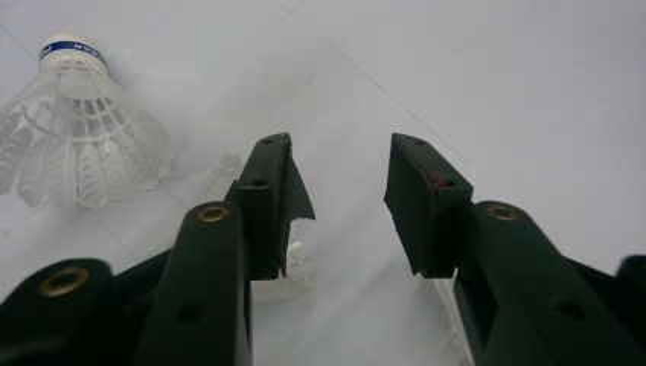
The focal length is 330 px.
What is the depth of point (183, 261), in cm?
6.4
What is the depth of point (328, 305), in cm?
15.3
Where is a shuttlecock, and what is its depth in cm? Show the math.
Pixel: (86, 153)
Endpoints: (86, 38), (86, 206)
Size in pixels = 206 - 38 = 168 px
True size: about 7.9 cm
Distance = focal length * true size / size in pixels = 330 * 7.9 / 168 = 15.5 cm
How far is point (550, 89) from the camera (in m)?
0.203
